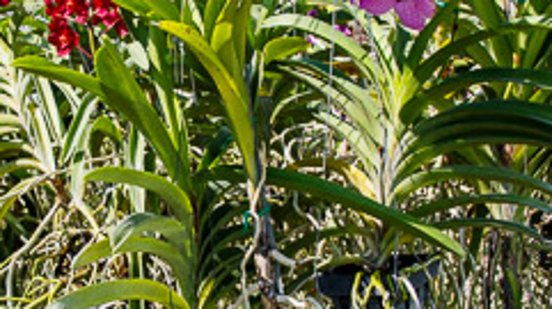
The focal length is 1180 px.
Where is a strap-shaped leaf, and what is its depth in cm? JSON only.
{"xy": [363, 207], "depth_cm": 101.8}
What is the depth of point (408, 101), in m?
1.067
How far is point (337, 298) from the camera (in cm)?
111.6
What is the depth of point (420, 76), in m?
1.064
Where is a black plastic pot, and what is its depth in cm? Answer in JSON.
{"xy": [381, 287], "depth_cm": 105.7}
